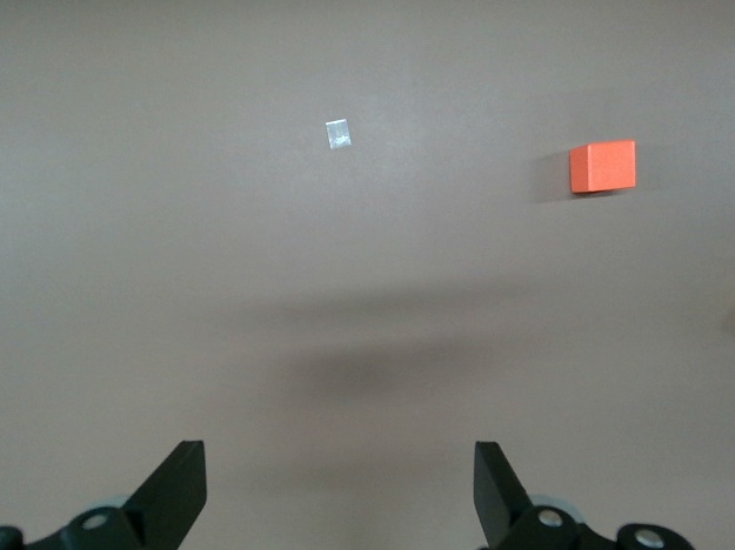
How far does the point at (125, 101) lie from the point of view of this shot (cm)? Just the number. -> 53
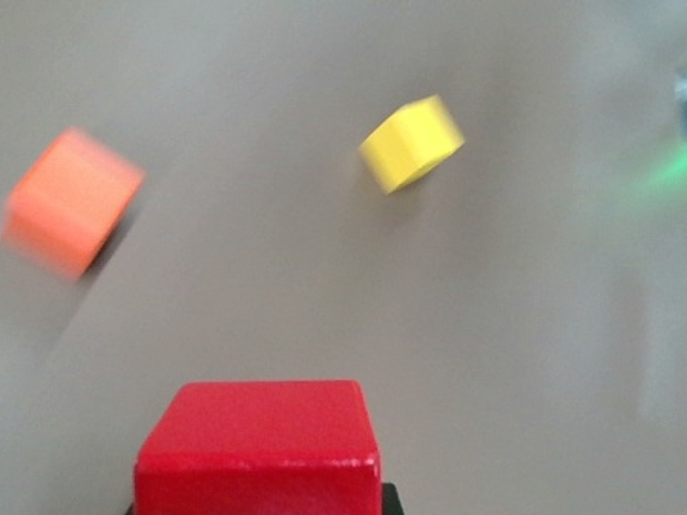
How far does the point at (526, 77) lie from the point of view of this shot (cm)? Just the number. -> 73
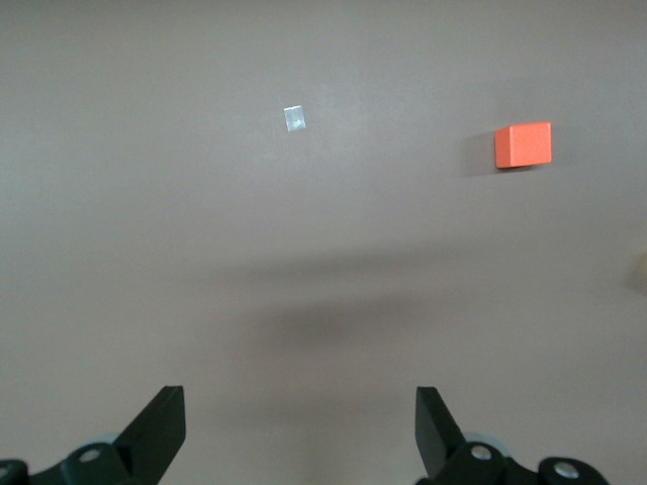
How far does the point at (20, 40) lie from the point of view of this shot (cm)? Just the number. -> 51
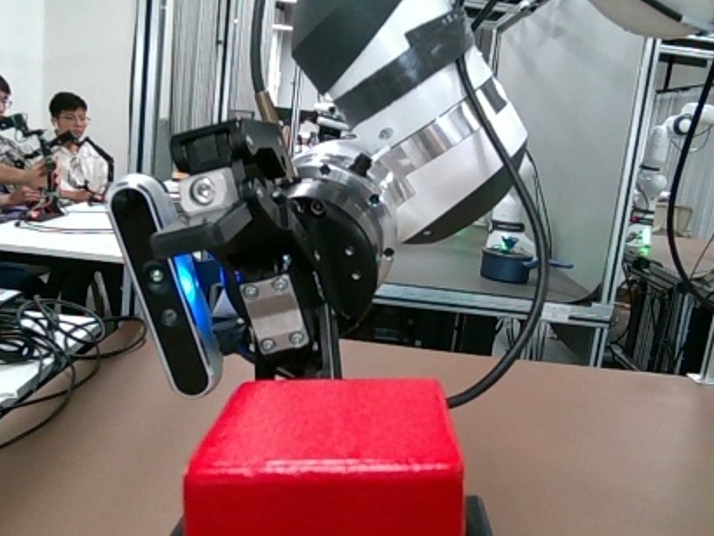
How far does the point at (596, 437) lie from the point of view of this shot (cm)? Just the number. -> 105
